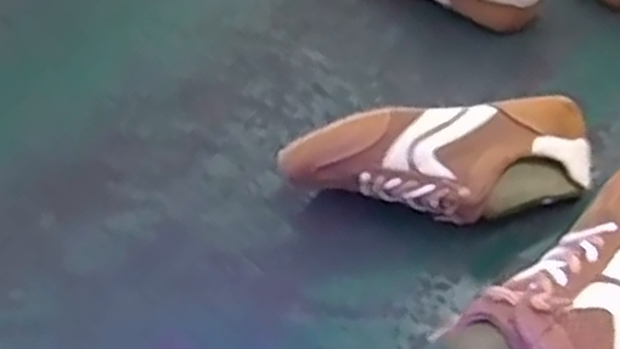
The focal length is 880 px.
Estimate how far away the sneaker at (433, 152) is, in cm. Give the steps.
Edges: (281, 174), (591, 151)
Actual size across the view ~ 24.9 cm
Size in pixels = sqrt((591 - 281)**2 + (174 - 151)**2) = 311 px
Distance = focal length * actual size / size in pixels = 880 * 24.9 / 311 = 70.5 cm
